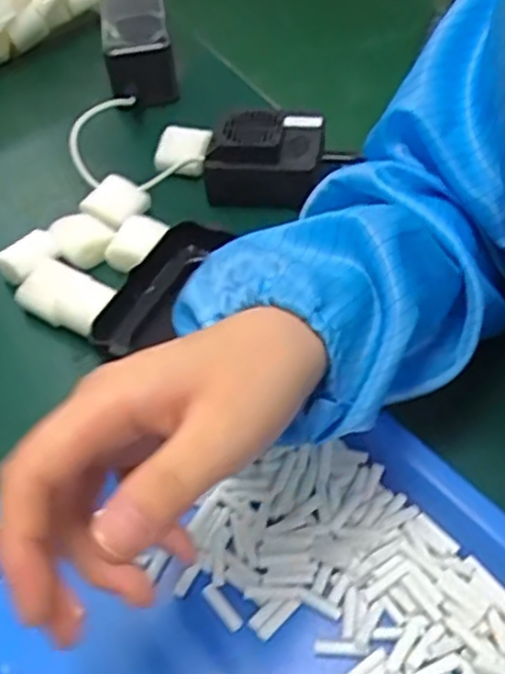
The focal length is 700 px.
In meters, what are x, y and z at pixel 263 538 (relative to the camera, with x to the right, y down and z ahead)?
(0.005, 0.093, 0.316)

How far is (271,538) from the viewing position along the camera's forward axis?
315mm

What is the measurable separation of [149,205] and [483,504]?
1.008 feet

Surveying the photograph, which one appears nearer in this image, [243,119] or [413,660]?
[413,660]

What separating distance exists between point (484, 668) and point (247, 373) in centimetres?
15.0

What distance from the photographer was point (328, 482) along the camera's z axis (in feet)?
1.08

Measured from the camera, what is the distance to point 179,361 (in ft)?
0.76

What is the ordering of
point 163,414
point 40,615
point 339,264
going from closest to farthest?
1. point 40,615
2. point 163,414
3. point 339,264

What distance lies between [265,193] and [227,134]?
4.6 centimetres

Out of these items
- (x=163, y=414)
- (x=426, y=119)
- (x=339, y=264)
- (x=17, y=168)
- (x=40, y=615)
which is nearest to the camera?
(x=40, y=615)

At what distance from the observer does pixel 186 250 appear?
1.480 ft

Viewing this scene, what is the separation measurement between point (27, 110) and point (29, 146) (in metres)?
0.06

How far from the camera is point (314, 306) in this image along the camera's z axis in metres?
0.26

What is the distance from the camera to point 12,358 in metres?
0.44

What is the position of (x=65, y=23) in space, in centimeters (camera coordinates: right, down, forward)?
(-17.9, -29.9, 68.8)

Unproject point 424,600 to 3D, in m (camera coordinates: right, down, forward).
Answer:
(0.073, 0.112, 0.292)

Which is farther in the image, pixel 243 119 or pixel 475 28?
pixel 243 119

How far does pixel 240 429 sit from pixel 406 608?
133mm

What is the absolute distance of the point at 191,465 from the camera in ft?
0.66

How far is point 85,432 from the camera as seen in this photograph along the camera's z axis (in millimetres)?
207

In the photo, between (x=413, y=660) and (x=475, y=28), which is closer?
(x=413, y=660)

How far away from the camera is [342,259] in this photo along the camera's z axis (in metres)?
0.29

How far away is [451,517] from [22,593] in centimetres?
19.4
